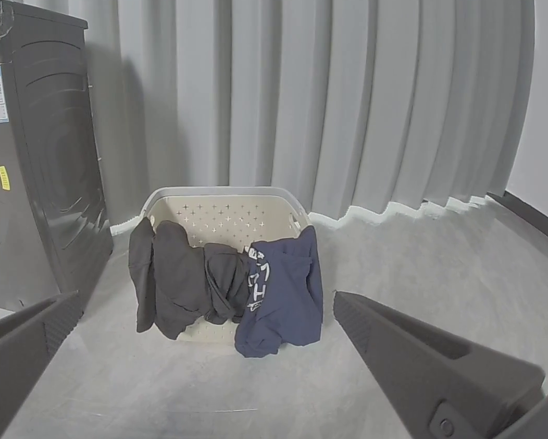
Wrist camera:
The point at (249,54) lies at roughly 837 millimetres from the camera.
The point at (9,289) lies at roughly 530 millimetres from the camera.
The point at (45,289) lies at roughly 546 millimetres from the camera.
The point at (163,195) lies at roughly 692 millimetres from the camera.
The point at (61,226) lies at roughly 546 millimetres from the camera.
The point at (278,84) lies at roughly 956 millimetres from the camera.
